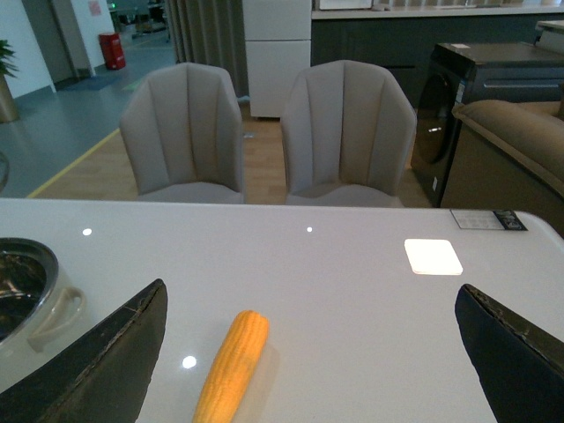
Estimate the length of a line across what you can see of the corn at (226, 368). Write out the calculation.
Real span ≈ 4.8 cm
Edge pixels: (213, 362), (250, 379)
Span in pixels = √((250 - 213)² + (379 - 362)²) = 41 px
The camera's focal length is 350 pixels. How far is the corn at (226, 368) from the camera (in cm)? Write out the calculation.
Distance = focal length × real span / span in pixels = 350 × 4.8 / 41 = 41.0 cm
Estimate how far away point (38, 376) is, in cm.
6.4
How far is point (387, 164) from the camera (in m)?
1.211
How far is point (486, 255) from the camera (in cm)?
66.1
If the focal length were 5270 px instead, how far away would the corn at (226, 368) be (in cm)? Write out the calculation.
Distance = focal length × real span / span in pixels = 5270 × 4.8 / 41 = 617.0 cm
